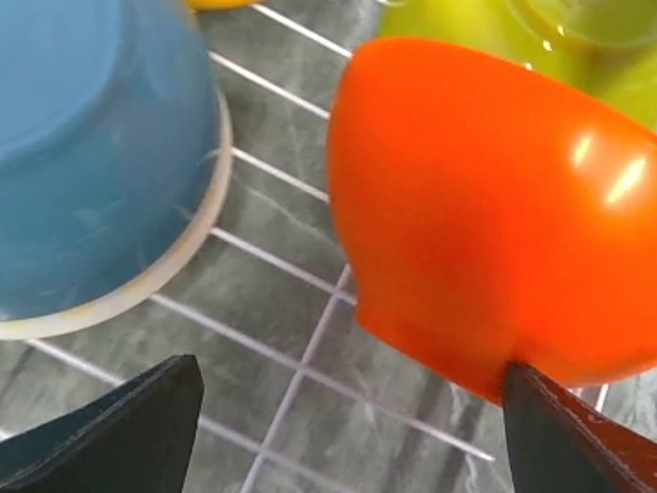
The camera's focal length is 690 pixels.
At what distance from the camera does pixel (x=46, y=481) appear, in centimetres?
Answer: About 8.2 centimetres
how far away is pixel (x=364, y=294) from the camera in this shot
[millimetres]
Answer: About 171 millimetres
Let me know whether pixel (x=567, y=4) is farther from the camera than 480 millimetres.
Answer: No
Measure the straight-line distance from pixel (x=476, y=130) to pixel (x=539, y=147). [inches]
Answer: About 0.5 inches
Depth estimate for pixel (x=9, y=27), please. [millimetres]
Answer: About 159 millimetres
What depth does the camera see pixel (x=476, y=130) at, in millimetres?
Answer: About 131 millimetres
